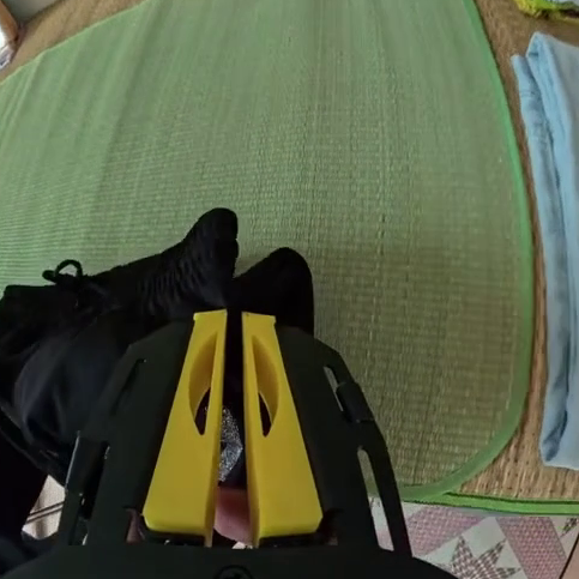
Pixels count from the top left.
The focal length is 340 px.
Which sits in front relative to the camera, the spot at pixel 331,44 or the spot at pixel 390,373?
The spot at pixel 390,373

Which sits in front relative to the camera, the spot at pixel 98,95 or the spot at pixel 406,209?
The spot at pixel 406,209

Which sits in front relative to the camera, the spot at pixel 343,146 or the spot at pixel 402,356?
The spot at pixel 402,356

How far is it from the spot at pixel 98,95 over to the spot at pixel 343,146?
40.1 centimetres

